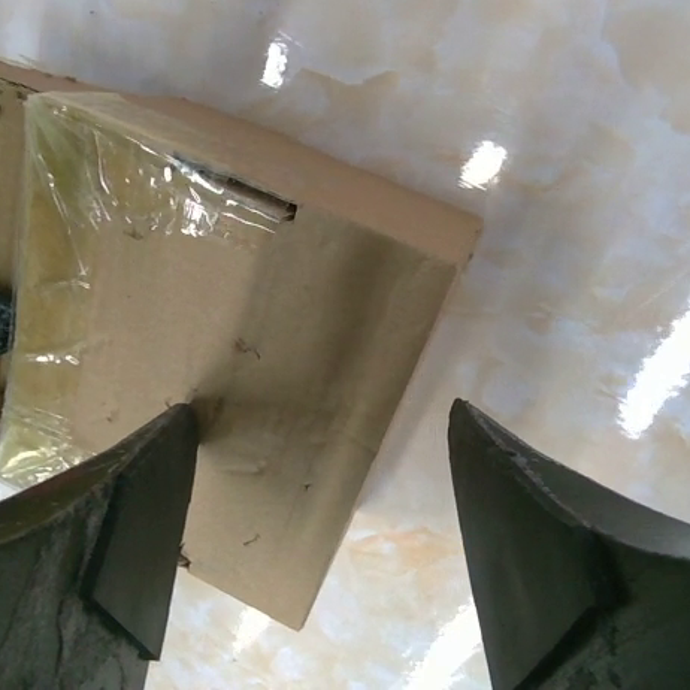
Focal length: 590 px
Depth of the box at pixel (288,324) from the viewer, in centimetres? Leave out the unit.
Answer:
13.1
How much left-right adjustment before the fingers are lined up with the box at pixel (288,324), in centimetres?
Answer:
left 0.8
